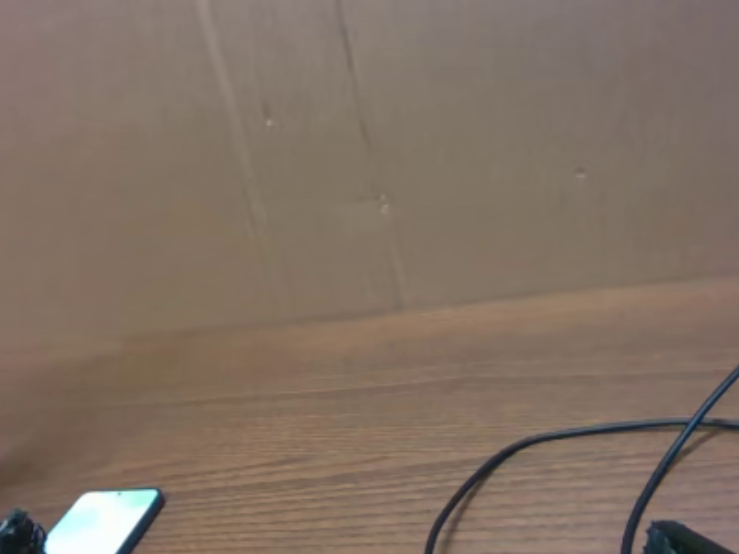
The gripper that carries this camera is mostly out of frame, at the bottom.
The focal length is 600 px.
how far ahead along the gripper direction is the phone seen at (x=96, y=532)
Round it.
24 cm
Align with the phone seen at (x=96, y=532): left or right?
left
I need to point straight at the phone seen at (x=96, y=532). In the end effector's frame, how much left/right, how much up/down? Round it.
left by 18 cm and down by 23 cm
